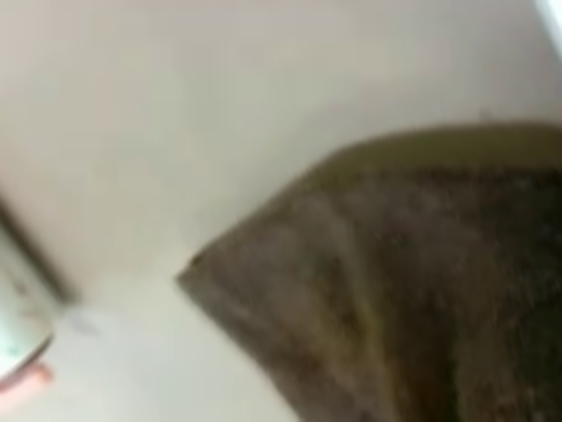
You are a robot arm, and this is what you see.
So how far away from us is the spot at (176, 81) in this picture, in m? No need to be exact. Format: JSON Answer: {"answer_m": 0.17}
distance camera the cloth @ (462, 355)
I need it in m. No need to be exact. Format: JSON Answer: {"answer_m": 0.13}
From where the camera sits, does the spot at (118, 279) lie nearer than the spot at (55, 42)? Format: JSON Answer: {"answer": false}
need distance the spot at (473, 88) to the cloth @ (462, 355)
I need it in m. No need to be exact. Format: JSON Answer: {"answer_m": 0.05}
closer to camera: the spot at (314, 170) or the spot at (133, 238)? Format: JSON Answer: {"answer": "spot at (314, 170)"}
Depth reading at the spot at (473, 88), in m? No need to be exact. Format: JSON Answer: {"answer_m": 0.12}
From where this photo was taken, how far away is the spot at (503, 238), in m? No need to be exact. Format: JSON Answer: {"answer_m": 0.12}
